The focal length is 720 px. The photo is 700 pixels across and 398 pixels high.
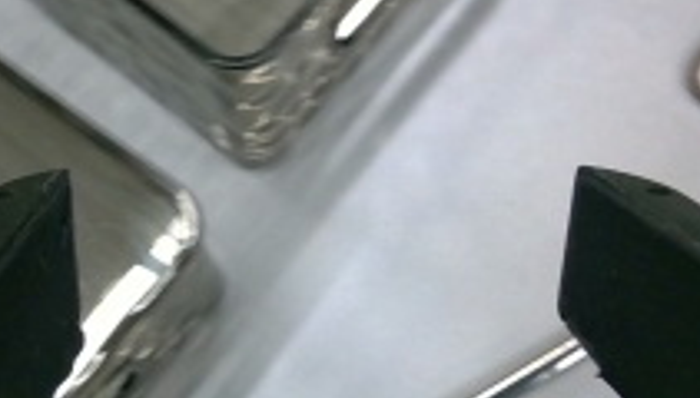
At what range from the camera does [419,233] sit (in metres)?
0.22

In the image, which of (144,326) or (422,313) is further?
(422,313)

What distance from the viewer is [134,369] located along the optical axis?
0.547ft

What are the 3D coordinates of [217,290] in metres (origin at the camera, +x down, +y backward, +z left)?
(0.027, -0.213, 0.040)

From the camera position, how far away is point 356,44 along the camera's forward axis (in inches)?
8.42

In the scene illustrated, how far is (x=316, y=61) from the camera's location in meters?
0.19

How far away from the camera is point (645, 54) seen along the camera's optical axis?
242 millimetres

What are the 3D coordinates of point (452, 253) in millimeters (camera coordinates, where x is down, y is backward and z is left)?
(16, -220, -30)

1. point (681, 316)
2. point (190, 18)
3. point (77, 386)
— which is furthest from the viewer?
point (190, 18)

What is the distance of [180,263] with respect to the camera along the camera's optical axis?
139 millimetres

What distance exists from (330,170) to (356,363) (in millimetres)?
58

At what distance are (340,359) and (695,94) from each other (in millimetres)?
140

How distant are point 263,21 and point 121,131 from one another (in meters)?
0.06

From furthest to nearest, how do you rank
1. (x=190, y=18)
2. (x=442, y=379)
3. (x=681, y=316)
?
(x=190, y=18) → (x=442, y=379) → (x=681, y=316)

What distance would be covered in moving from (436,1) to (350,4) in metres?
0.07

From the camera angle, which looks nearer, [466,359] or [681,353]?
[681,353]

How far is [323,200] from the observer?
0.22 m

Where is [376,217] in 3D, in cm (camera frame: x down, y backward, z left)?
(0.5, -22.2, -0.7)

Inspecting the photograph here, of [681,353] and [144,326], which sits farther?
[144,326]

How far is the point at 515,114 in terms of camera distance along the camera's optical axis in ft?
0.77

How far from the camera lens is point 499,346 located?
0.702 ft

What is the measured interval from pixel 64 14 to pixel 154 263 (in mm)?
114
